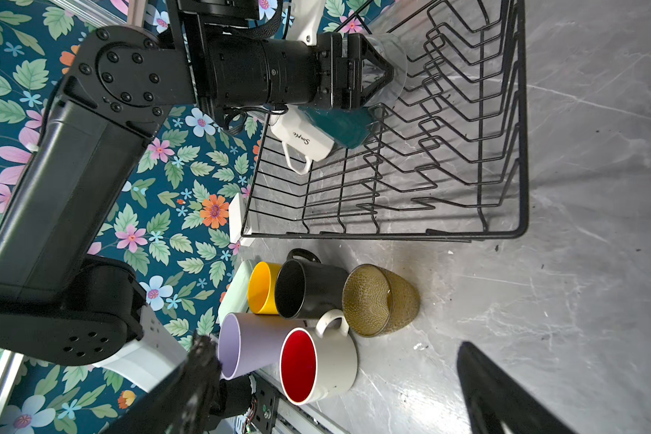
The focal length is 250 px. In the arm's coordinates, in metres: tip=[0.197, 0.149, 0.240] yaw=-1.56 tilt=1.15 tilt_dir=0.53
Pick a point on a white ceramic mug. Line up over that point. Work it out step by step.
White ceramic mug: pixel (319, 356)
Spot straight below the gripper: (513, 343)
Gap right in the picture ≈ -0.190 m
Gap up in the picture ≈ -0.013 m
Picture right, in the arm's axes = (cos(yaw), sin(yaw)) = (cos(-1.56), sin(-1.56)) = (0.011, -1.000)
Picture up, in the arm's axes = (-sin(yaw), cos(yaw)) = (1.000, 0.011)
Move = gap right × picture right + gap up × picture up = -0.190 × (0.011, -1.000) + (-0.013) × (1.000, 0.011) = (-0.015, 0.190) m
Goal = tip + move = (0.197, 0.149) + (-0.015, 0.190) = (0.182, 0.339) m
Length of the move = √((-0.015)² + 0.190²) = 0.191 m
Lined up before the move (within 0.02 m)? 0.191 ≥ 0.02, so no
